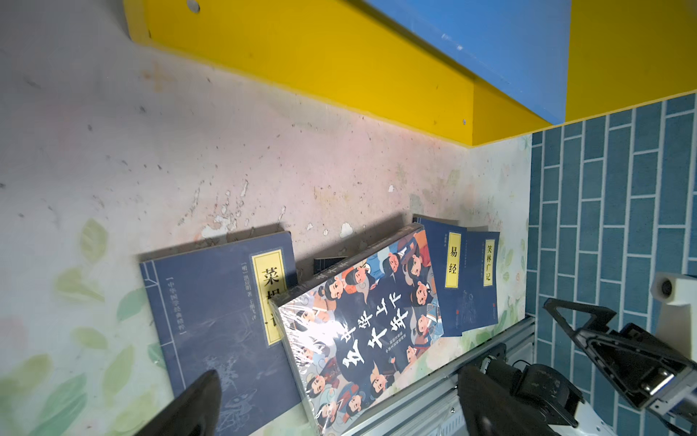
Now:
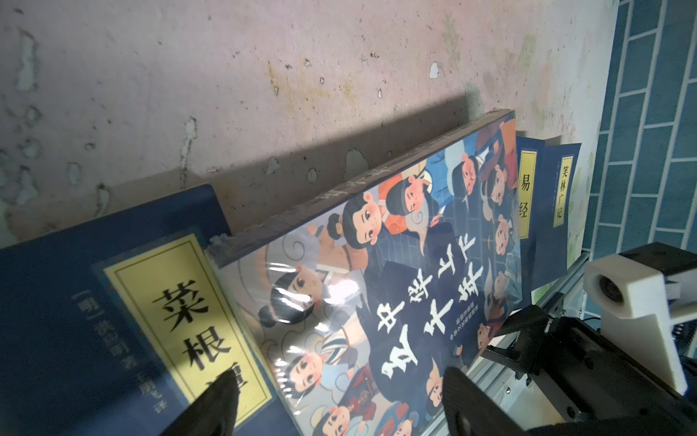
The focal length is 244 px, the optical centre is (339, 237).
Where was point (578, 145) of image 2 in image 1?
[497, 233]
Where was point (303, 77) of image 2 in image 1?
[327, 192]
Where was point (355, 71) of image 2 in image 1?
[350, 189]
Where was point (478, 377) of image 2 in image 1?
[423, 387]
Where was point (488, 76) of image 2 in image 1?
[426, 190]
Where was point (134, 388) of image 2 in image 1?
[248, 305]
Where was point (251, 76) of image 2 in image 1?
[307, 192]
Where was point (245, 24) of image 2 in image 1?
[308, 174]
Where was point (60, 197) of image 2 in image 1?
[241, 230]
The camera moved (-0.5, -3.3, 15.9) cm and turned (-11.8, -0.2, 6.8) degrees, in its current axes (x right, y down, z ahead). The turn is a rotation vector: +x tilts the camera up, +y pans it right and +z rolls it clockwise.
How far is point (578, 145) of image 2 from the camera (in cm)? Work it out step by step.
Match in image 1: (497, 233)
Lens distortion: small
Corrected for the turn = (497, 233) rotated by (11.8, 0.2, -6.8) degrees = (499, 162)
Parallax in x = 499 - 578 = -79 px
Pixels from centre = 499 - 339 = 160 px
Depth = (focal length * move right - pixels from centre * move ahead) / parallax = (244 * (-0.5) - 160 * 15.9) / (-79) = (-122 - 2544) / (-79) = -2666 / (-79) = 33.7 cm
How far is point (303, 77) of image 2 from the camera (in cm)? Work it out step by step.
Match in image 1: (327, 192)
Lens distortion: small, but non-square pixels can throw off triangulation
Estimated depth ~ 12.7 cm
